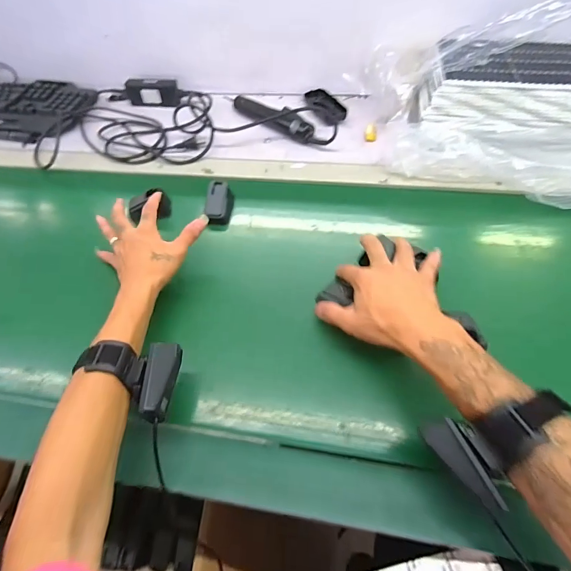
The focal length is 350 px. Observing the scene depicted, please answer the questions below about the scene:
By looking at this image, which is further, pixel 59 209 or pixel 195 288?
pixel 59 209

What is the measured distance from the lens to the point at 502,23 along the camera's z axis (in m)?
0.522

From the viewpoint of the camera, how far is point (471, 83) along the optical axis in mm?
552

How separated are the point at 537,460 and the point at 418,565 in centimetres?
17.9

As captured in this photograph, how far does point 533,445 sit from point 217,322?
47.2 centimetres

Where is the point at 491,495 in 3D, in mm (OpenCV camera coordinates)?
(155, 158, 307)

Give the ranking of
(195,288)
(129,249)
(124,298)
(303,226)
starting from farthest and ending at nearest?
(195,288), (303,226), (129,249), (124,298)

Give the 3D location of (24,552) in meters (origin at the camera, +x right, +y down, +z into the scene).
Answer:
(-0.166, 0.165, 0.224)

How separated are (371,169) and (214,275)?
331 millimetres

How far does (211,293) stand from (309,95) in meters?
0.466

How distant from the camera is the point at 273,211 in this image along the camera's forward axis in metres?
0.551

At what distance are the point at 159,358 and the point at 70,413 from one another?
0.286 feet

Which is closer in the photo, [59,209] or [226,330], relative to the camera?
[226,330]

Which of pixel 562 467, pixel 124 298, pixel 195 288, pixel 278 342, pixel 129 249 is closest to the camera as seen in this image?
pixel 562 467

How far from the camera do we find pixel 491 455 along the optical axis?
30.7 centimetres

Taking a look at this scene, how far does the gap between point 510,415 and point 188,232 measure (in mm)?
378

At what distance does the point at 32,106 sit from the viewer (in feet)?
2.132

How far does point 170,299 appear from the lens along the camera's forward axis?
57.8 centimetres

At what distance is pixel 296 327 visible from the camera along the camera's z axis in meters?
0.679

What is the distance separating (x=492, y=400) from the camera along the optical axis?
0.307 metres

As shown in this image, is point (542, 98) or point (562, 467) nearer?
point (562, 467)

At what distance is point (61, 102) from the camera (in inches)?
26.07

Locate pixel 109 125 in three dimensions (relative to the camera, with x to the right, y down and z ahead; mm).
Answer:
(-372, -338, 663)
